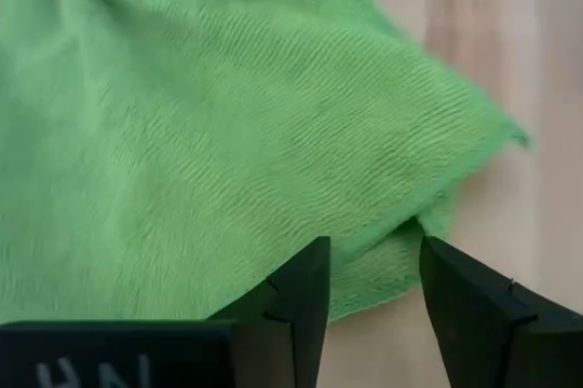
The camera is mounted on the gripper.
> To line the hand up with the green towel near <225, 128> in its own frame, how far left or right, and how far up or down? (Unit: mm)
56 left; 34 up
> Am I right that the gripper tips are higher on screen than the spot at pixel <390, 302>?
yes
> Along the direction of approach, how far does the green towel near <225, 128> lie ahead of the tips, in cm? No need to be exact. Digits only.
4
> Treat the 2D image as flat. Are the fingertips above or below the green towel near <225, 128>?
below
